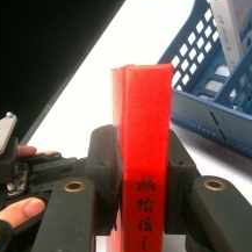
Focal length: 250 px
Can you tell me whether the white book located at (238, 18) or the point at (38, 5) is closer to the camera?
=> white book located at (238, 18)
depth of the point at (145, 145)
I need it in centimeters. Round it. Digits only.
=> 7
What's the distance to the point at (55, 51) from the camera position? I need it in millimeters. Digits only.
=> 1360
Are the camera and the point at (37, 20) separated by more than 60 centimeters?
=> Yes
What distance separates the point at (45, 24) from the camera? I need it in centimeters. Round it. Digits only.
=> 126
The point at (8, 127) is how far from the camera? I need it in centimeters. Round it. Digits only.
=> 23
